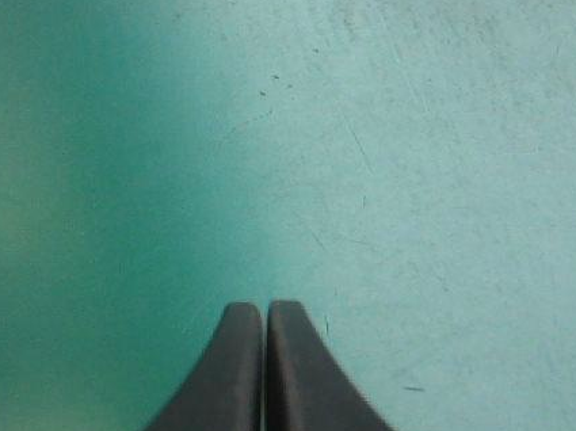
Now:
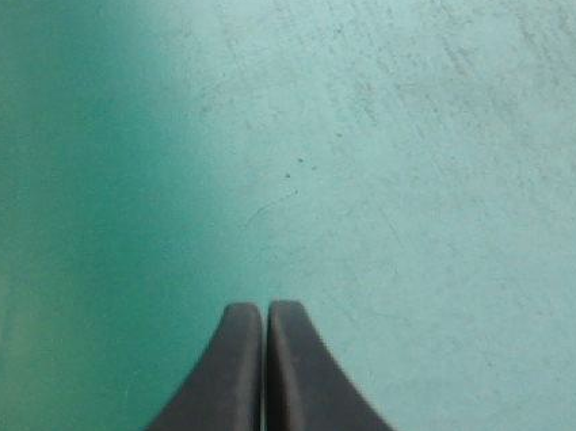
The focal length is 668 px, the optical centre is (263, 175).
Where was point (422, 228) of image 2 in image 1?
[392, 153]
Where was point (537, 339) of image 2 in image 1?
[492, 267]
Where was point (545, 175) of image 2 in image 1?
[518, 101]
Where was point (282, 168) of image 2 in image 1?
[257, 85]
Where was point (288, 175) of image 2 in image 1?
[262, 92]
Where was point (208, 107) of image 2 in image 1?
[181, 13]
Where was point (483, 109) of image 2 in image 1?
[464, 25]
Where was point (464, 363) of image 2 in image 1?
[422, 288]
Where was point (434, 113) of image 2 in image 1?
[414, 28]
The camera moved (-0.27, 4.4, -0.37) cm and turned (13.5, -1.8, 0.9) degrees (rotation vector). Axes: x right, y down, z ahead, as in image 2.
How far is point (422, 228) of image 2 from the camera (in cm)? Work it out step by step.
Same point in image 1: (392, 153)
Lens distortion: small
Corrected for the turn = (392, 153) rotated by (-13.5, 1.8, -0.9) degrees = (418, 310)
Shift in y = 310 − 228 = 82 px
Pixels from centre = 310 − 175 = 135 px
Depth = (focal length × move down − pixels from centre × move ahead) ÷ shift = (668 × 4.4 − 135 × (-0.37)) ÷ 82 = (2939.2 − (-49.95)) ÷ 82 = 2989.15 ÷ 82 = 36.5 cm
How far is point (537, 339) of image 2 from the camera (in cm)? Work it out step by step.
Same point in image 1: (492, 267)
Lens distortion: small
Corrected for the turn = (492, 267) rotated by (-13.5, 1.8, -0.9) degrees = (534, 434)
Shift in y = 434 − 339 = 95 px
Pixels from centre = 434 − 175 = 259 px
Depth = (focal length × move down − pixels from centre × move ahead) ÷ shift = (668 × 4.4 − 259 × (-0.37)) ÷ 95 = (2939.2 − (-95.83)) ÷ 95 = 3035.03 ÷ 95 = 31.9 cm
